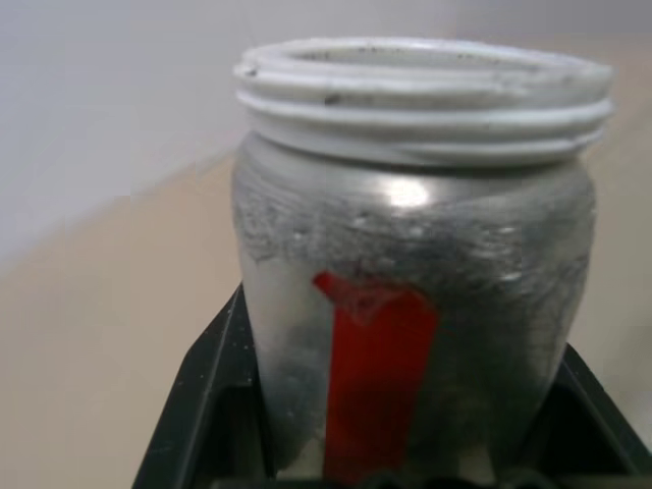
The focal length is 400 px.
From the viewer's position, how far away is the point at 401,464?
6.1cm

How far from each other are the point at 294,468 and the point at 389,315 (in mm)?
30

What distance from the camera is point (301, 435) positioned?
61mm

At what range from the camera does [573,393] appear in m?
0.062

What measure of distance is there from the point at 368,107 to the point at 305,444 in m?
0.054

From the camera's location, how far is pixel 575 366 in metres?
0.067

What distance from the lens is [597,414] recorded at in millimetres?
60

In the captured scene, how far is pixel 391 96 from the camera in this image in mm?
65

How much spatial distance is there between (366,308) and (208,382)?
0.084 ft

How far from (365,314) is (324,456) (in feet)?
0.074

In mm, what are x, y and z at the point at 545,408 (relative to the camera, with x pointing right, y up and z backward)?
(36, -26, -64)

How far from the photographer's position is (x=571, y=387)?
0.063 m

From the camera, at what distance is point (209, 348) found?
0.065 meters

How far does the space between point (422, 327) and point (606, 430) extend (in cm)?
3.1

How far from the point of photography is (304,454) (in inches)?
2.43

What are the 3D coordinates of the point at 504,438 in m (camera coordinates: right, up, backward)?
(0.028, -0.030, -0.062)

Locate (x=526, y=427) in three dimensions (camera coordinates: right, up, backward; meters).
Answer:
(0.032, -0.029, -0.064)
